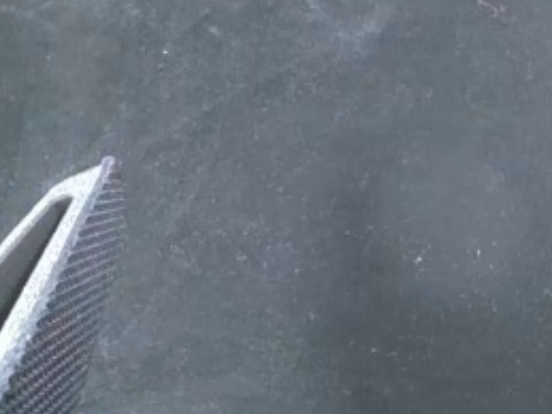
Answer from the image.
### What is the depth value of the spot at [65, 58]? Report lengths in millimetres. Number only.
240

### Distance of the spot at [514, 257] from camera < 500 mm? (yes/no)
Yes

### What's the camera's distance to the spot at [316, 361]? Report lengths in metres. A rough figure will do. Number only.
0.19

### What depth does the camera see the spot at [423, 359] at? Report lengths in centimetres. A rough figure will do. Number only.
19

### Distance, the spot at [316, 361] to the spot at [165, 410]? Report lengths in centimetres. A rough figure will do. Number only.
4

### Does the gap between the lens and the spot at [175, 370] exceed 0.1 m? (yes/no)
Yes

